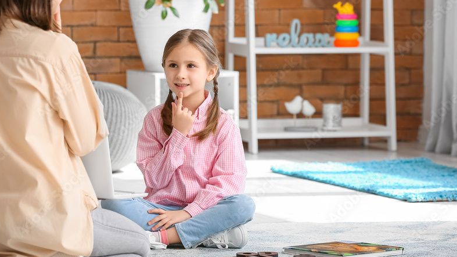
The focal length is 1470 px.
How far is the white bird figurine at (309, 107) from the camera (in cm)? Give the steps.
Opposite edges: (307, 100), (307, 117)
Physical size: about 8.5 cm
Size in the image = 117 - 100 = 17 px
Distance from the camera = focal length * physical size / size in the image = 1470 * 8.5 / 17 = 735.0 cm
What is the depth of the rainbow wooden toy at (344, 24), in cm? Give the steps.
Opposite edges: (346, 2), (346, 47)
Physical size: about 22.2 cm
Size in the image = 47 - 2 = 45 px
Distance from the camera = focal length * physical size / size in the image = 1470 * 22.2 / 45 = 725.2 cm
